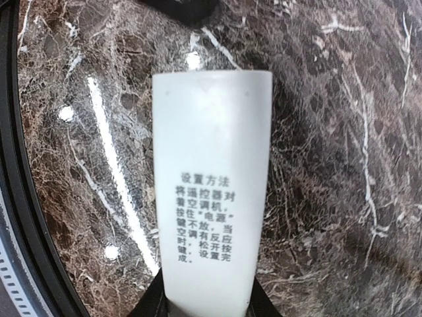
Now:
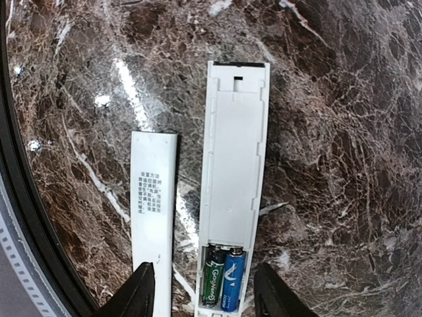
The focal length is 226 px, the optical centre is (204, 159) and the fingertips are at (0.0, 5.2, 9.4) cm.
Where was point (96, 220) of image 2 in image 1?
[85, 212]
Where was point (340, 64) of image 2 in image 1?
[270, 115]
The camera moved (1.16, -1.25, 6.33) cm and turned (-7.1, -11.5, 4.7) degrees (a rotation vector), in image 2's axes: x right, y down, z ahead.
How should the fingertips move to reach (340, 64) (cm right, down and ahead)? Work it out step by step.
Match in image 1: (270, 115)
Lens distortion: too large to triangulate
Estimated depth ≈ 10.8 cm
Right of the camera ≈ 8.0 cm
Down from the camera ≈ -5.5 cm
Offset = (right, down, depth) - fingertips = (8.0, -5.5, 10.8) - (0.0, 5.2, 9.4) = (8.0, -10.7, 1.4) cm
Between the fingers? no
